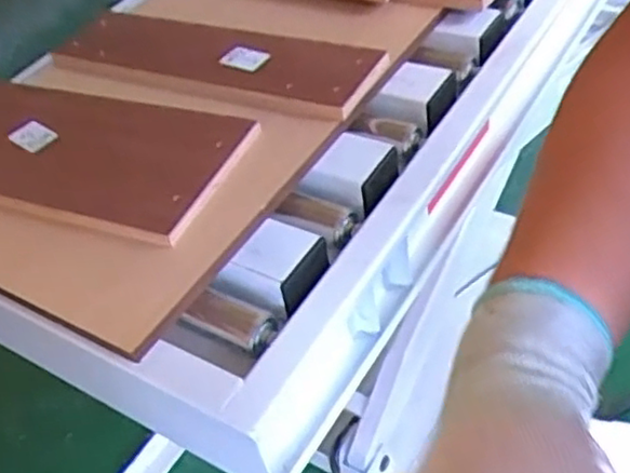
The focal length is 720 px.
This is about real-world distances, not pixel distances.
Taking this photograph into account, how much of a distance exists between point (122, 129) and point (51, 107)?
7.09 inches

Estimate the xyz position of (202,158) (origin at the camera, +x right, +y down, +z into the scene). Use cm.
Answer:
(-13.5, -9.4, 86.3)

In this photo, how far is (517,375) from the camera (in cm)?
25.7

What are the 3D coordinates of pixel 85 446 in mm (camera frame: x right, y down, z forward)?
(-528, 485, 1658)

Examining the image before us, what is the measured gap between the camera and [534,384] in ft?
0.831

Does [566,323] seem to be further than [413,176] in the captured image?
No

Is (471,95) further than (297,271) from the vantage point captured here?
Yes

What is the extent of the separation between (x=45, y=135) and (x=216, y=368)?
0.460 meters

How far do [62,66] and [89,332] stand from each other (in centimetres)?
61.1

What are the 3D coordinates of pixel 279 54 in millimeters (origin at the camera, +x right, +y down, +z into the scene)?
(-50, -256, 1011)

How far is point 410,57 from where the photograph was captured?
3.172 feet

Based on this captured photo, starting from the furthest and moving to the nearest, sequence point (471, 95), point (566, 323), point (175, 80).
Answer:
point (175, 80) → point (471, 95) → point (566, 323)

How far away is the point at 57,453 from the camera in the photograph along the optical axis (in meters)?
1.657

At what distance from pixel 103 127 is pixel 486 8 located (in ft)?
1.802

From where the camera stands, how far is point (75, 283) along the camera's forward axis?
0.736 meters

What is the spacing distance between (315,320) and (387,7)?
523mm

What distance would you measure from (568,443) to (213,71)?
863mm

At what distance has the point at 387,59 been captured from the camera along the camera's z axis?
91.6cm

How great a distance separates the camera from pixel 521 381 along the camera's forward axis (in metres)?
0.255

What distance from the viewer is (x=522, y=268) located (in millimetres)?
289

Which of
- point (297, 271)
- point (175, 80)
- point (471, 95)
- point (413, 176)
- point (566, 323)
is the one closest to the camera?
point (566, 323)

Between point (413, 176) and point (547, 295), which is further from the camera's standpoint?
point (413, 176)

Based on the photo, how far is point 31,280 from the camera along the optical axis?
760mm
